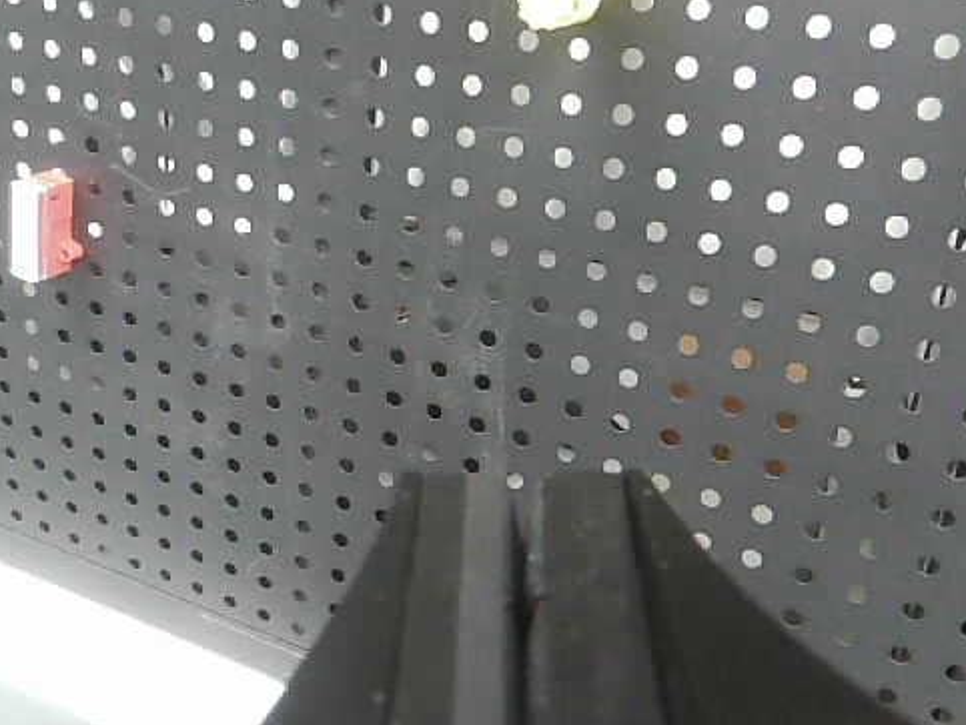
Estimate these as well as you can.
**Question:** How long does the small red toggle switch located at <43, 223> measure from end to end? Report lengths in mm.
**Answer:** about 40 mm

